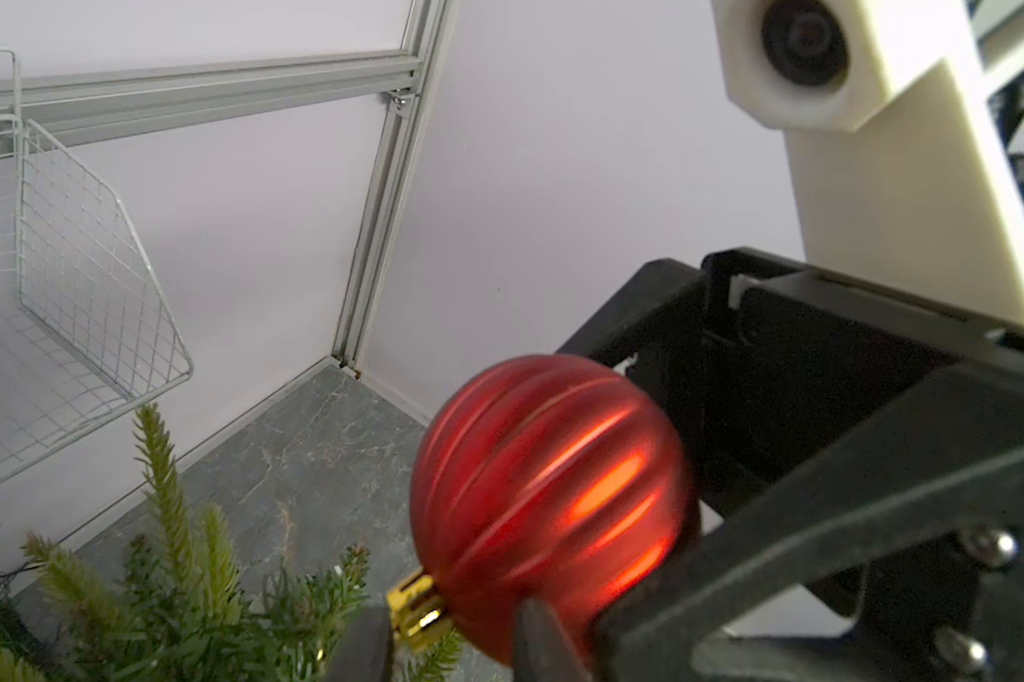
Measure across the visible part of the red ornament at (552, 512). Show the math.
Physical size ≈ 4.6 cm
Edge pixels: (412, 481), (676, 540)
Size in pixels = √((676 - 412)² + (540 - 481)²) = 271 px
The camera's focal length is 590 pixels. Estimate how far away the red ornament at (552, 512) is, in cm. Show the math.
Distance from the camera = focal length · physical size / size in pixels = 590 · 4.6 / 271 = 10.0 cm
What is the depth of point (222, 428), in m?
0.704
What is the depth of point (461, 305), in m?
0.772
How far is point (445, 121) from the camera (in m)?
0.708
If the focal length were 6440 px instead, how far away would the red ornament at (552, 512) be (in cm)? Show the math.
Distance from the camera = focal length · physical size / size in pixels = 6440 · 4.6 / 271 = 109.3 cm
